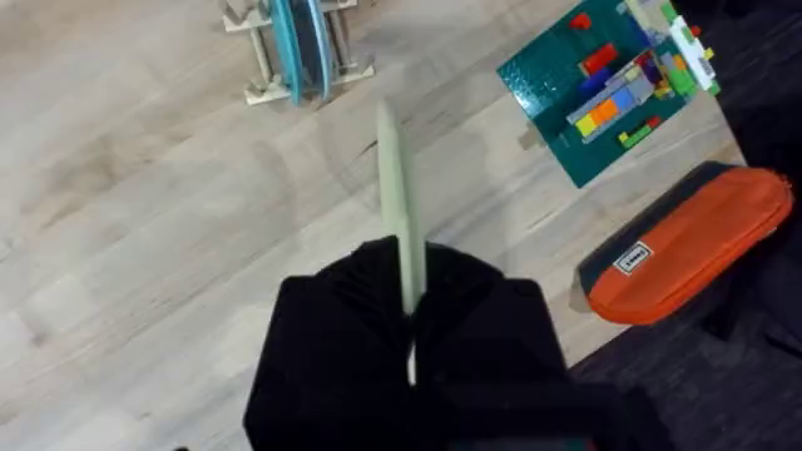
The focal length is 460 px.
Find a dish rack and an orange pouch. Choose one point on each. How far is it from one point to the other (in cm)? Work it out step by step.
Dish rack: pixel (295, 57), depth ≈ 34.7 cm
Orange pouch: pixel (689, 244), depth ≈ 45.4 cm
Offset in the image plane ≈ 39.5 cm
Depth offset = 45.4 - 34.7 = 10.7 cm
Total distance = sqrt(offset in the image plane^2 + depth offset^2) = sqrt(39.5^2 + 10.7^2) = 40.9 cm
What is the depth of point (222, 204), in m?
0.465
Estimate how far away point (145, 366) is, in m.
0.480
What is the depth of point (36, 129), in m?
0.434
